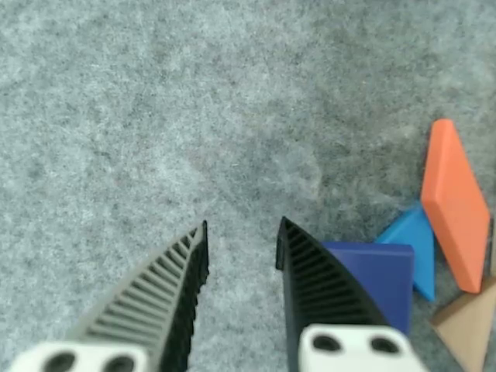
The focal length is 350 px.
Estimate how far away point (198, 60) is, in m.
0.149
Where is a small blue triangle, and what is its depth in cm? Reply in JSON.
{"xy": [412, 230], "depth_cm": 14.2}
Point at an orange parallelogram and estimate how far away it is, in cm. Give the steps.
Location: (455, 207)
Opposite edges: (429, 143), (482, 272)
Size in pixels = √((482 − 429)² + (272 − 143)²) = 139 px
Physical size ≈ 5.7 cm
Depth = focal length × physical size / size in pixels = 350 × 5.7 / 139 = 14.4 cm
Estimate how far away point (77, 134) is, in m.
0.149
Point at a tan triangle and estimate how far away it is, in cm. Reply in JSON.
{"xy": [462, 325], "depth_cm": 14.8}
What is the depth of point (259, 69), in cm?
15.0
